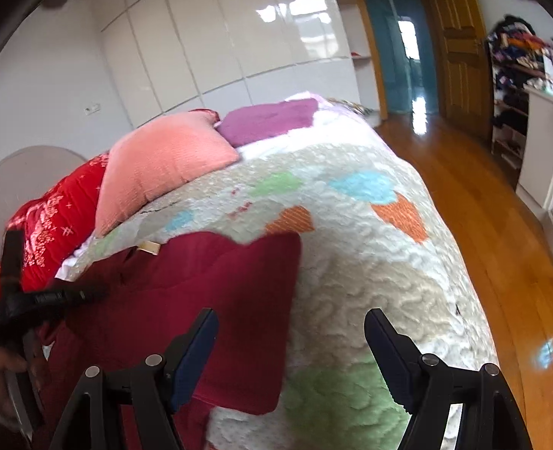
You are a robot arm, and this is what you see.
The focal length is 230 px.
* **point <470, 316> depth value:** 14.3 centimetres
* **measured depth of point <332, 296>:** 19.1 centimetres
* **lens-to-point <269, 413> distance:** 12.6 centimetres
